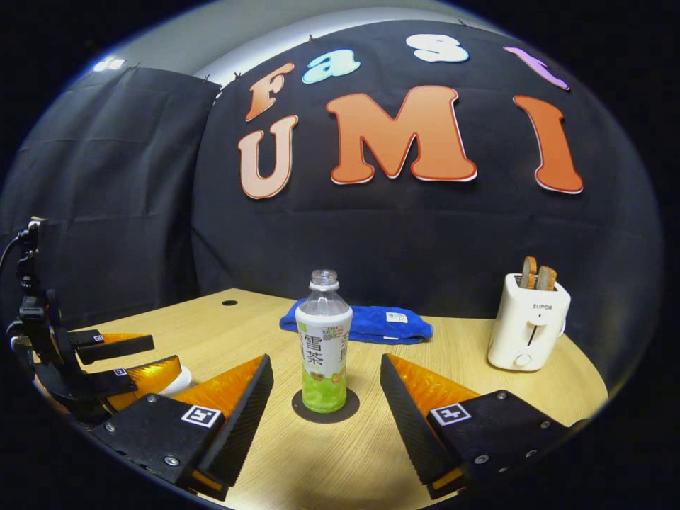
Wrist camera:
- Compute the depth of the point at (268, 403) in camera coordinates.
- Estimated at 23.6 cm.
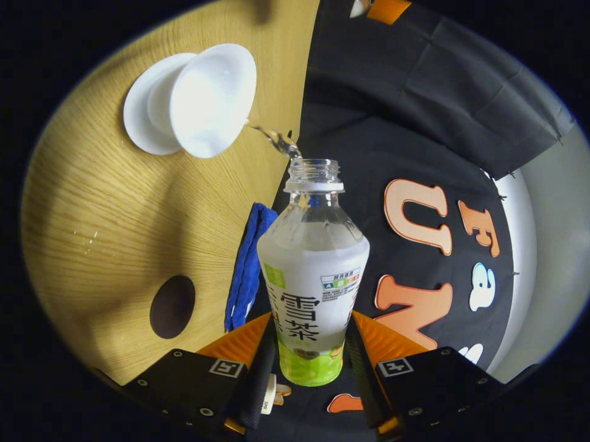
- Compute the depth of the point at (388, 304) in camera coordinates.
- Estimated at 47.8 cm.
